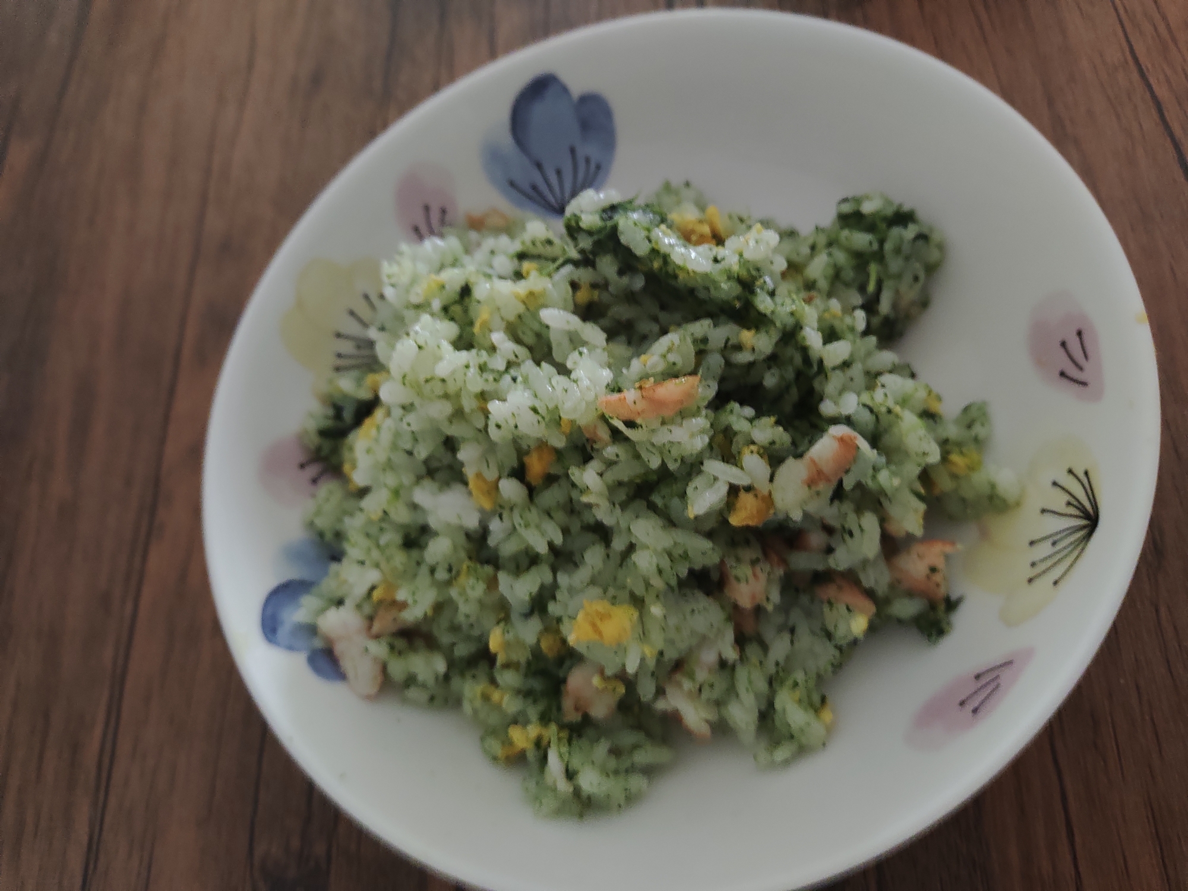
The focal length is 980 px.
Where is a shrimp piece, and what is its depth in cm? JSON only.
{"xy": [652, 399], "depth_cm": 21.2}
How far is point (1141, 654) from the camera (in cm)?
24.9
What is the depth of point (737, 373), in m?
0.234
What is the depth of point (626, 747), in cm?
24.0
